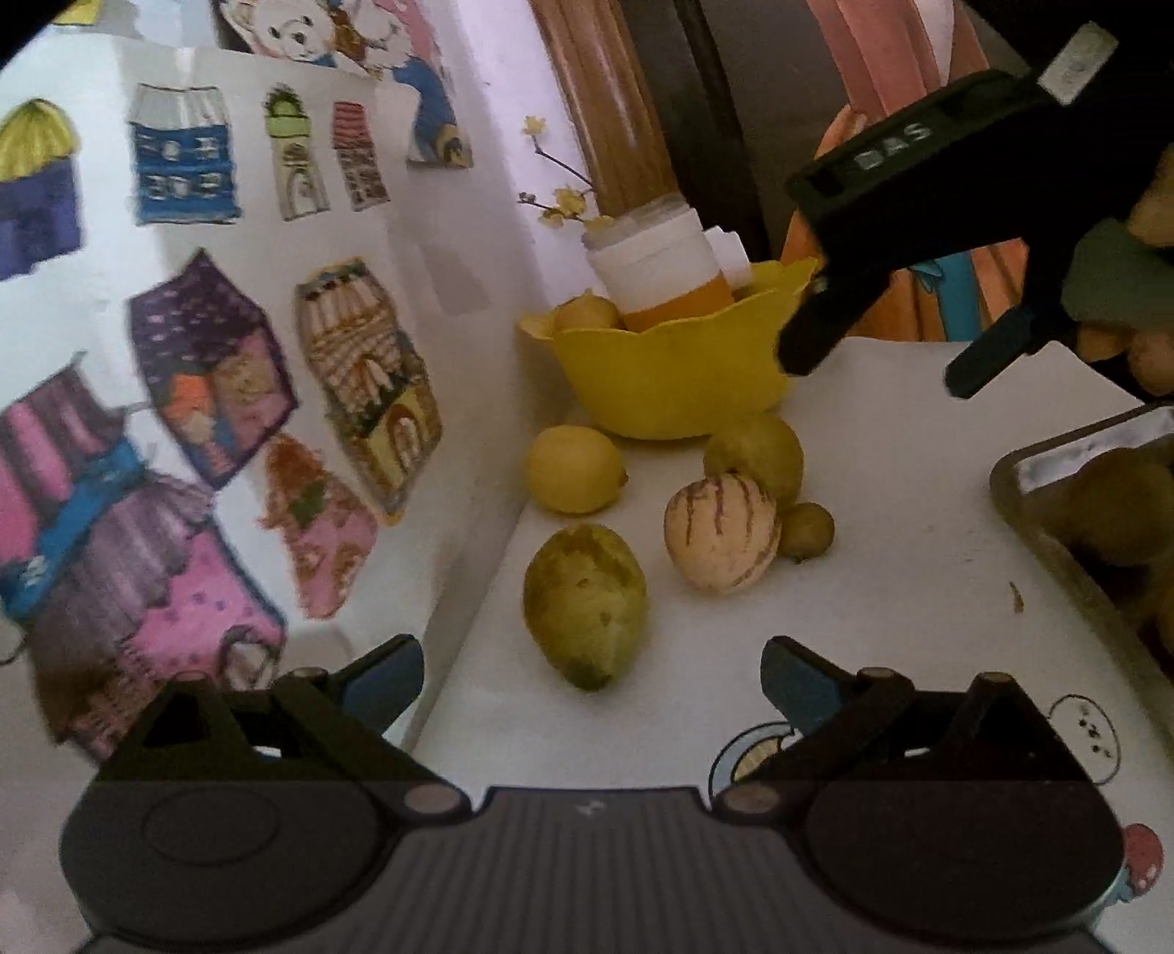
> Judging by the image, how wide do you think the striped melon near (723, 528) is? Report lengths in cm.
4.9
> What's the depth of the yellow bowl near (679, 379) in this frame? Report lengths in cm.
32.0
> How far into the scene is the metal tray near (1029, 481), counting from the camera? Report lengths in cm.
22.3
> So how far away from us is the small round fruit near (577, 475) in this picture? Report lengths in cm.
30.7
